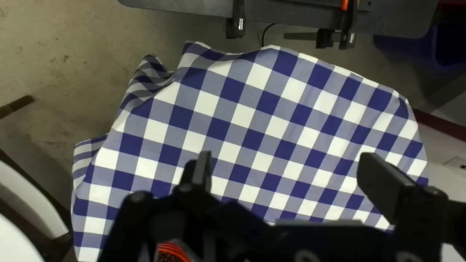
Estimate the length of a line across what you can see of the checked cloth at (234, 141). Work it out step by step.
Physical size ≈ 88.5 cm
Edges: (74, 159), (415, 121)
Size in the image = √((415 − 74)² + (159 − 121)²) = 343 px
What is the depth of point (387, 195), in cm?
13.2
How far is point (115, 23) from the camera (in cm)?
132.0
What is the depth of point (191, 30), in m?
1.386
